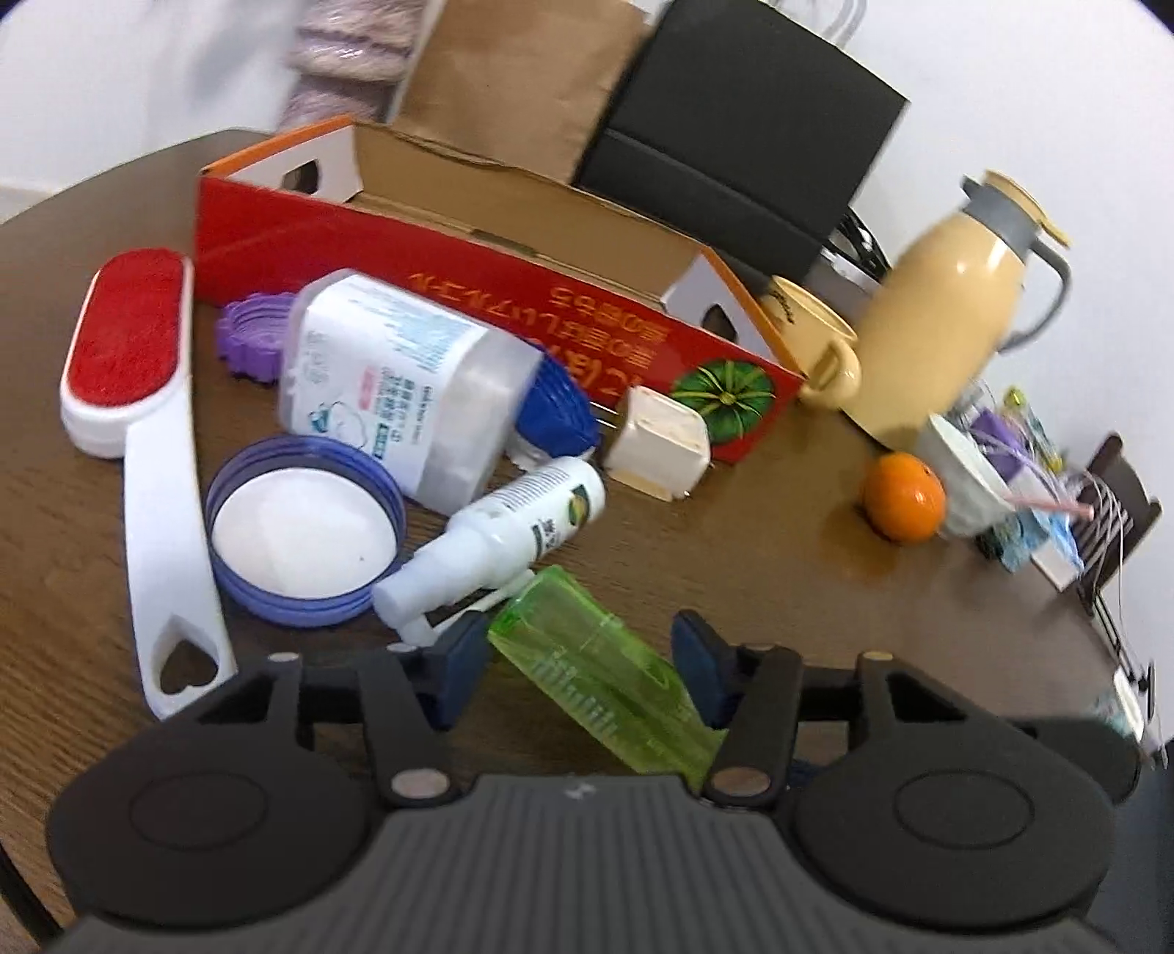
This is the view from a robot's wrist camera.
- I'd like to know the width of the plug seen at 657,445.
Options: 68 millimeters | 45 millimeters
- 45 millimeters
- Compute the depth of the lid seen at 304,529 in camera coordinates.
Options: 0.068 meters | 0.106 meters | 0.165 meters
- 0.165 meters
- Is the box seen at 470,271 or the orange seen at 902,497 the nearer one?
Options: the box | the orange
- the box
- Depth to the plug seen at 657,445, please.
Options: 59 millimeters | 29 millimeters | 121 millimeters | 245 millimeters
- 245 millimeters
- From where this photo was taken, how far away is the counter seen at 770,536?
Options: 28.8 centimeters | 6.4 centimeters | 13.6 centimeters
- 28.8 centimeters
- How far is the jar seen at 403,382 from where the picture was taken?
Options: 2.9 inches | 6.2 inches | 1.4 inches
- 6.2 inches
